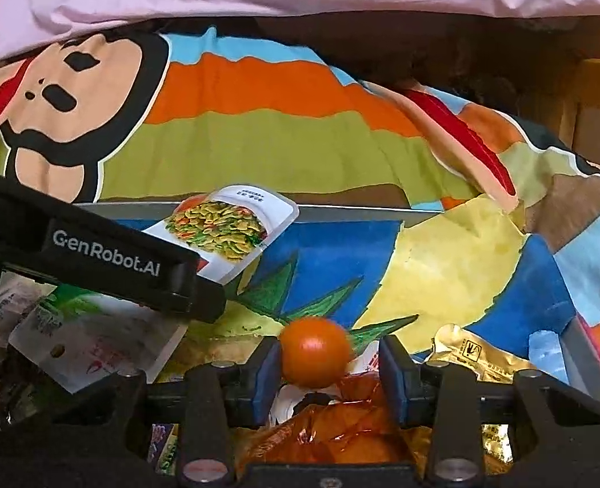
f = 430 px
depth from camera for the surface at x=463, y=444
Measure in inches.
2.4 in

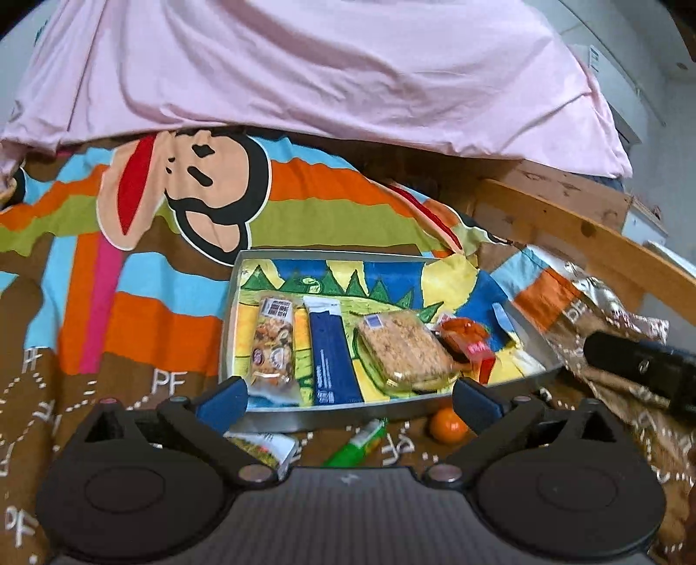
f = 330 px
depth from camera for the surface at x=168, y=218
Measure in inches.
14.3 in

